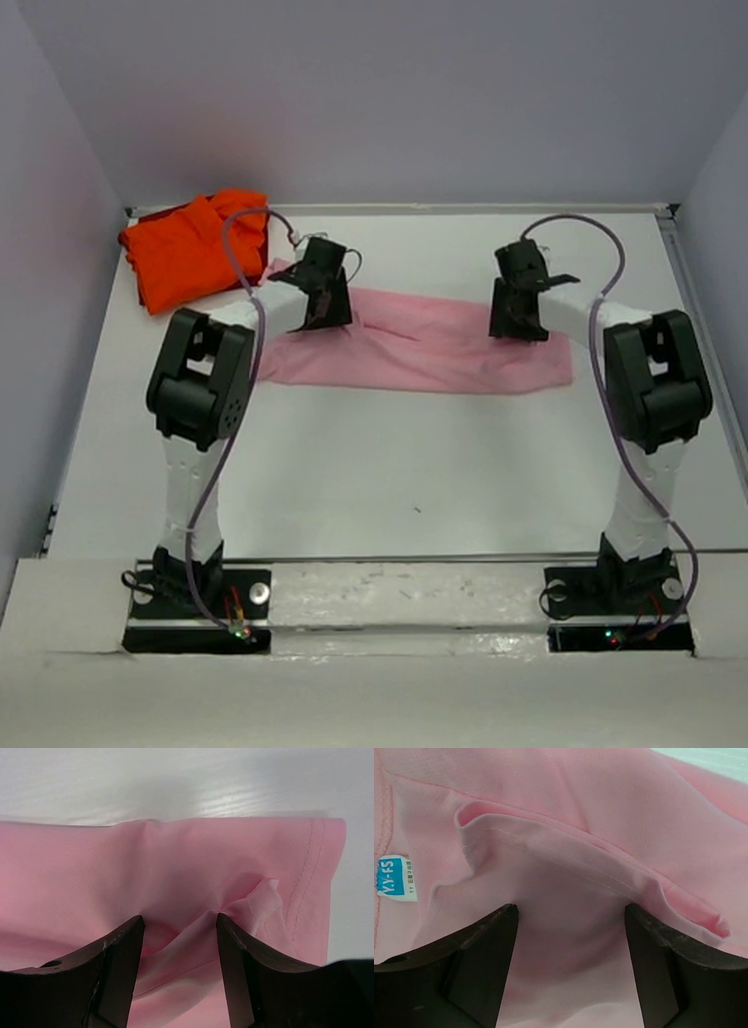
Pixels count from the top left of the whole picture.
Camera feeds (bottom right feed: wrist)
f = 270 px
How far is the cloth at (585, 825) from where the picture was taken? About 133mm
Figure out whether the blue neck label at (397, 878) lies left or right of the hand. Left
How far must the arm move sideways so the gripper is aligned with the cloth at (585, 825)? 9mm to the right
